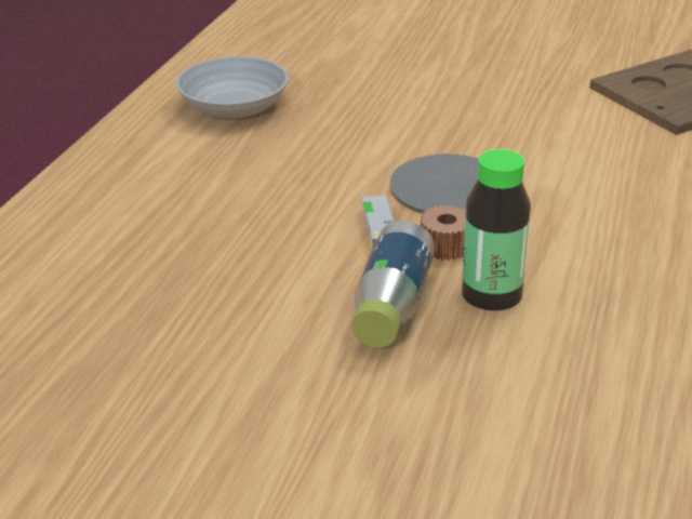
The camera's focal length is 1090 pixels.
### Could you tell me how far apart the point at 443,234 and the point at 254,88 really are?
33.1 centimeters

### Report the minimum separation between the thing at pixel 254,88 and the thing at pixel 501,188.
29.5 centimeters

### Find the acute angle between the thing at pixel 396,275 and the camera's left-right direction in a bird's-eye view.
76°

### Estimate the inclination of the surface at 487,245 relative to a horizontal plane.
90°

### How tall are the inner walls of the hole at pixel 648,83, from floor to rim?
0.5 centimeters

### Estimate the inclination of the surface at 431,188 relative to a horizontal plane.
0°

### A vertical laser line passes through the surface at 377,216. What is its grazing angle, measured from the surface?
90°

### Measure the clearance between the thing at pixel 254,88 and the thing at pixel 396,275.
24.6 centimeters

